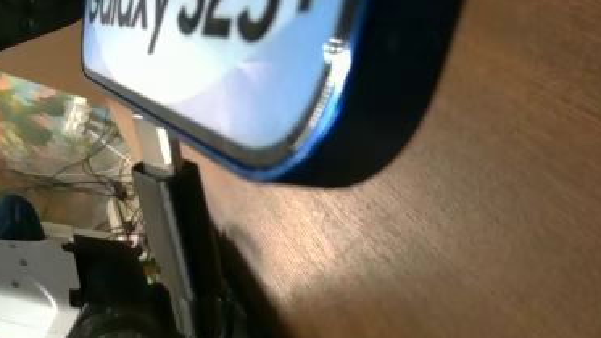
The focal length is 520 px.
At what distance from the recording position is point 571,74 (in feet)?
1.019

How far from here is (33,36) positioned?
0.689 feet

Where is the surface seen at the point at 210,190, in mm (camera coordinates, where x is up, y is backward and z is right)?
(-23, -552, -97)

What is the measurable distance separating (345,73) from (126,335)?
1.193 feet

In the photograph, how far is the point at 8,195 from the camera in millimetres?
1858

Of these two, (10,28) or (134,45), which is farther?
(10,28)

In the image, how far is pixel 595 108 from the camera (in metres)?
0.297

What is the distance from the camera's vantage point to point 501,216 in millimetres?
318

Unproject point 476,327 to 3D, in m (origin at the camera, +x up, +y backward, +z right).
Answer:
(-0.091, -0.312, 0.099)

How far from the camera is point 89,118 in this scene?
9.421 ft

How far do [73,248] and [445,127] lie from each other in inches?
10.73

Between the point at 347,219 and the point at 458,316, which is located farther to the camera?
the point at 347,219

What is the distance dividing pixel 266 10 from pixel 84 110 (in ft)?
10.076

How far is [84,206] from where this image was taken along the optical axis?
283.5cm

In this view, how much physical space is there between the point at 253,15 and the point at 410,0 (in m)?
0.012

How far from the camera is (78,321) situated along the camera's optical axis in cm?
32.9

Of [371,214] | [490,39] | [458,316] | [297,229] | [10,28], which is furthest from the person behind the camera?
[297,229]

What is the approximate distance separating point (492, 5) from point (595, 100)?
0.309ft

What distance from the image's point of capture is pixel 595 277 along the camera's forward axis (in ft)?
0.910

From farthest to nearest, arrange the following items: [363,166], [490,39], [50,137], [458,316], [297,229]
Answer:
[50,137]
[297,229]
[490,39]
[458,316]
[363,166]

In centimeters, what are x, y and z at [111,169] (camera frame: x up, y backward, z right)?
(-0.3, -302.2, -113.3)

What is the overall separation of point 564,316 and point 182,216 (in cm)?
25.5

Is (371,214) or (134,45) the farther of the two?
(371,214)
